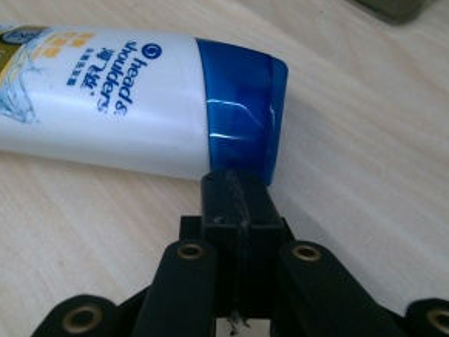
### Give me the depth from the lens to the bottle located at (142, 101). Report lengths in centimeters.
Its depth is about 11.1 cm.

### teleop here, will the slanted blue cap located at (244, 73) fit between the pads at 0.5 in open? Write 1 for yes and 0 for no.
0

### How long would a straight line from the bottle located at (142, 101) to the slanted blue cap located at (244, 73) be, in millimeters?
The distance is about 35 mm.

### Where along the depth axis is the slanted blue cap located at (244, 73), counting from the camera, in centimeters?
10.9 cm.

